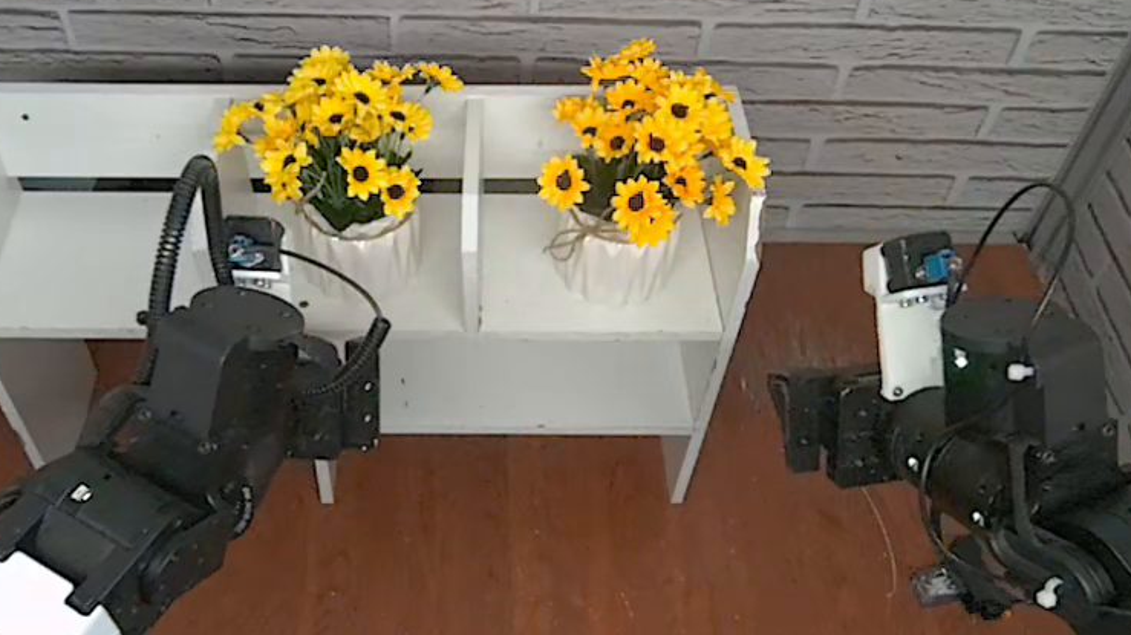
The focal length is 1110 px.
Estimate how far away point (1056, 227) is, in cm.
123.0
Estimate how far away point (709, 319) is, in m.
0.83
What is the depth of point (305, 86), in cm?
74.6
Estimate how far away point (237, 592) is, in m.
0.97
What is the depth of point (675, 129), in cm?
70.8
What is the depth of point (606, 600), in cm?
96.0
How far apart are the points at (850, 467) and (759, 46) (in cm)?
58.2
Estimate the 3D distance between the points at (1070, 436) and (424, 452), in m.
0.63
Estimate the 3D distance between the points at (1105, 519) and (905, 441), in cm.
13.2
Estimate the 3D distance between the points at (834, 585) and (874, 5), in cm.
54.7
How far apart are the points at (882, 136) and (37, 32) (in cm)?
87.4
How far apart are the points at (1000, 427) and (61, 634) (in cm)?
43.9
